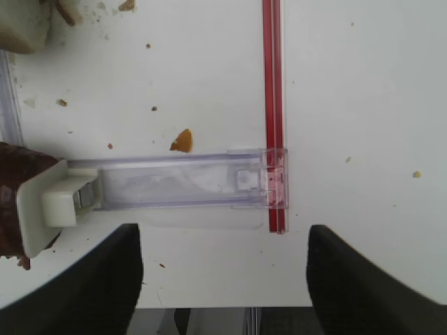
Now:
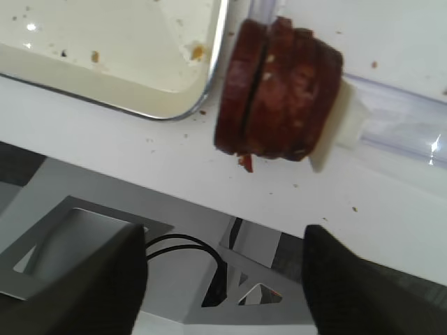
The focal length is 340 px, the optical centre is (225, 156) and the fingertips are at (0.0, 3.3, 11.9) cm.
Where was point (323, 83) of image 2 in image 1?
[10, 186]
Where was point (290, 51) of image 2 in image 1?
out of view
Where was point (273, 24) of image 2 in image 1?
out of view
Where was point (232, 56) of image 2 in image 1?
out of view
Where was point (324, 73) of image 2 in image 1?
[16, 178]
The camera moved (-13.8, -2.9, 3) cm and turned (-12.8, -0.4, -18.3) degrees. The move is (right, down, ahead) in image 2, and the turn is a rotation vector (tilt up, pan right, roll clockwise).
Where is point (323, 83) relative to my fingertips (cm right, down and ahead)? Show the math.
Match in image 1: (10, 186)
Lens distortion: small
With the camera's turn undone = (10, 186) rotated by (12.8, 0.4, 18.3) degrees = (21, 40)
Disparity in x = 21 − 323 = -302 px
Pixels from centre = 21 − 225 = -204 px
Depth = (focal length × move right − pixels from centre × move ahead) ÷ disparity = (340 × (-13.8) − (-204) × 3) ÷ (-302) = (-4692 − (-612)) ÷ (-302) = -4080 ÷ (-302) = 13.5 cm
Right of the camera = (x − centre x) × depth ÷ focal length = (323 − 225) × 13.5 ÷ 340 = 3.9 cm
Down from the camera = (y − centre y) × depth ÷ focal length = (83 − 156) × 13.5 ÷ 340 = -2.9 cm
From the fingertips = (right, down, depth) − fingertips = (3.9, -2.9, 13.5) − (0.0, 3.3, 11.9) = (3.9, -6.2, 1.6) cm
Is that point where the fingertips would close? no
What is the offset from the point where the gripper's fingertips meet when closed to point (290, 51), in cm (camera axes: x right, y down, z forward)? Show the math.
Match in image 1: out of view, so can't triangulate
Estimated depth ≈ 13.2 cm
Right of the camera = (x − centre x) × depth ÷ focal length = (290 − 225) × 13.2 ÷ 340 = 2.5 cm
Down from the camera = (y − centre y) × depth ÷ focal length = (51 − 156) × 13.2 ÷ 340 = -4.1 cm
From the fingertips = (right, down, depth) − fingertips = (2.5, -4.1, 13.2) − (0.0, 3.3, 11.9) = (2.5, -7.4, 1.3) cm
Is that point where the fingertips would close? no
